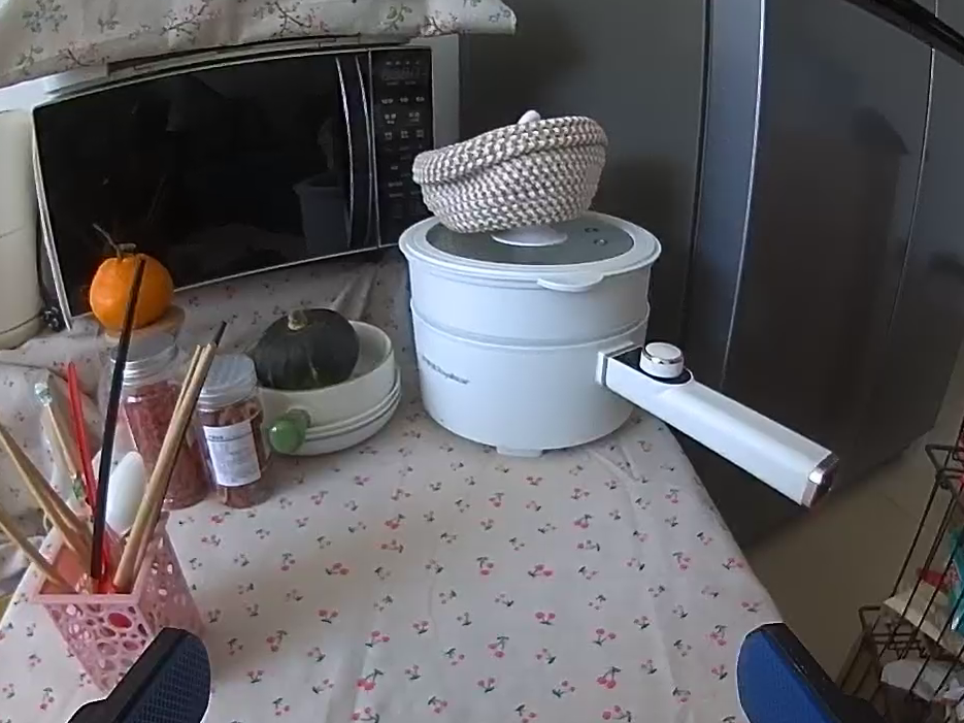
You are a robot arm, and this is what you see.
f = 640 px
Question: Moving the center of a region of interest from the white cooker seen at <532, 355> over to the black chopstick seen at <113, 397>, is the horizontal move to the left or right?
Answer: Left.

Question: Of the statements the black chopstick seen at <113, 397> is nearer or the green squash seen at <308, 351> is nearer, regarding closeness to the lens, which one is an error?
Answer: The green squash is nearer.

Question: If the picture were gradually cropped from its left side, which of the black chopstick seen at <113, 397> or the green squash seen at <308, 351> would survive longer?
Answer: The green squash.

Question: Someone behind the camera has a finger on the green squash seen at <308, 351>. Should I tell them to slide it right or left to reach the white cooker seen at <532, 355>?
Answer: Right.

